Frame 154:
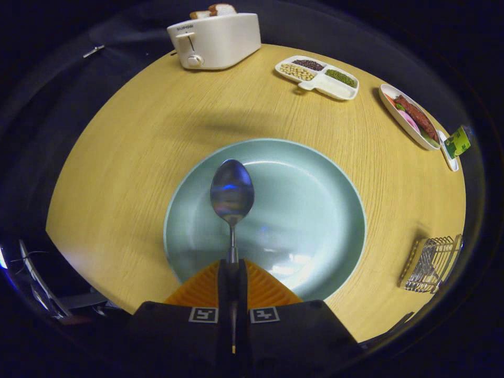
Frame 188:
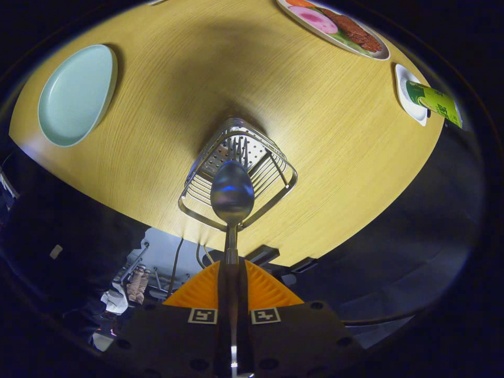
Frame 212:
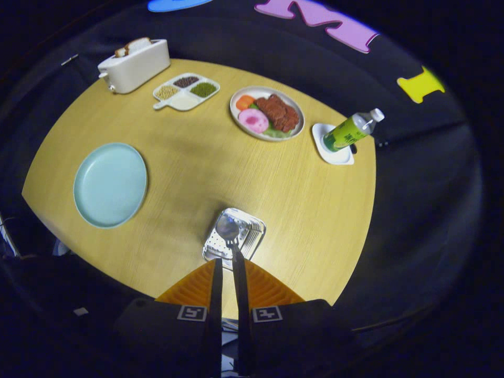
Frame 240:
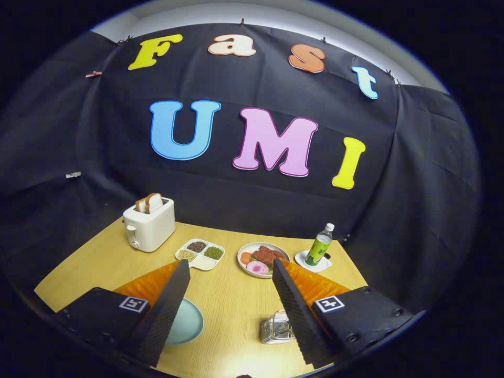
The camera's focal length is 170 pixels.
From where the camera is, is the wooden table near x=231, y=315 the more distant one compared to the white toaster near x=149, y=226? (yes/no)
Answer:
No.
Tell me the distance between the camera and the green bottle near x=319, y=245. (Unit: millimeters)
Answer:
544 millimetres.
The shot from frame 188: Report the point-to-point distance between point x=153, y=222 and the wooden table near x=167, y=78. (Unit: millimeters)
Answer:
289 millimetres.
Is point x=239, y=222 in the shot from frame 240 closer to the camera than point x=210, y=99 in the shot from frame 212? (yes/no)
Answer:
No.
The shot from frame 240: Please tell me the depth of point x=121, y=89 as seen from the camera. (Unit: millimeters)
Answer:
532 millimetres.
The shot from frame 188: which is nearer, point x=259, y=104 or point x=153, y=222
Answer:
Point x=259, y=104.
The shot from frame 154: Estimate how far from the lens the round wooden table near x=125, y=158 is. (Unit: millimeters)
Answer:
217 millimetres.
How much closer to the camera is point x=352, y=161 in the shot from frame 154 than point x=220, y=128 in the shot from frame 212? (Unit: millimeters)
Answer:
187 millimetres.
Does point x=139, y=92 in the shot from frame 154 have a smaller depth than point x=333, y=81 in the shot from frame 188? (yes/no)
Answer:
No.
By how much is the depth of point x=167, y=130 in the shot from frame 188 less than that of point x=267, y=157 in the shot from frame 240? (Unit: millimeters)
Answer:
539 millimetres.
